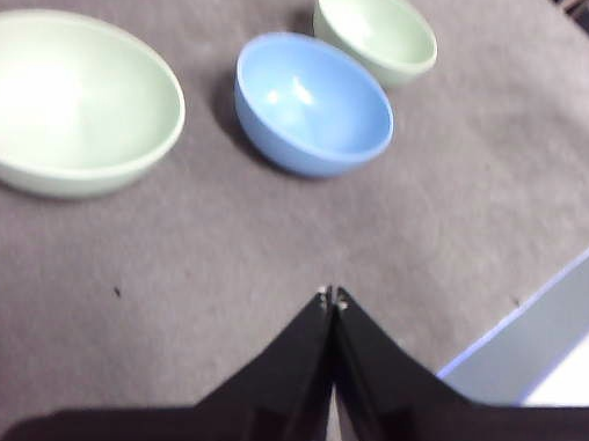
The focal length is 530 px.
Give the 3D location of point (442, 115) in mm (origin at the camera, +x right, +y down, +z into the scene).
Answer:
(164, -118, 573)

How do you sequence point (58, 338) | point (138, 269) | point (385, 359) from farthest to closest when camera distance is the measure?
1. point (138, 269)
2. point (58, 338)
3. point (385, 359)

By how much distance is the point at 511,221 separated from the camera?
511mm

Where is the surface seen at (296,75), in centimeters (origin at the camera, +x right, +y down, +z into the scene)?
(0.2, -13.0, 46.9)

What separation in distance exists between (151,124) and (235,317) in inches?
5.72

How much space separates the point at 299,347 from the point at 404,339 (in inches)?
11.87

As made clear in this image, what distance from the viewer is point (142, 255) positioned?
0.345m

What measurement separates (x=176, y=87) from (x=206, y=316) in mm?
156

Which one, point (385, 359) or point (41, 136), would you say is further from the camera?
point (41, 136)

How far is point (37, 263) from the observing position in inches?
12.54

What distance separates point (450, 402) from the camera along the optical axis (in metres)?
0.079

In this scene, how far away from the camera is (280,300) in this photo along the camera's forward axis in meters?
0.364

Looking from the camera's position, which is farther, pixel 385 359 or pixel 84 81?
pixel 84 81

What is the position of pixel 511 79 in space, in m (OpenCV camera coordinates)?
(0.294, -0.191, 0.689)

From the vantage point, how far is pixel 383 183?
1.551 feet

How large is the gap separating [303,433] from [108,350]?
24.1 cm

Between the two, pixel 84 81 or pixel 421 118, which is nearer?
pixel 84 81

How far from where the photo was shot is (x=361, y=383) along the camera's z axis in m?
0.086

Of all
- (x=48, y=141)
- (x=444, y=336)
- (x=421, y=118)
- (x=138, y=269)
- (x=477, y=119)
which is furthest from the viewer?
(x=477, y=119)

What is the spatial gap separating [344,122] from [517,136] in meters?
0.263

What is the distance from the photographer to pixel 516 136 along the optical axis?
610mm

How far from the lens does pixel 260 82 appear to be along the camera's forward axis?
0.442m

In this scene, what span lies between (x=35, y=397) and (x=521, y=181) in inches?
19.16
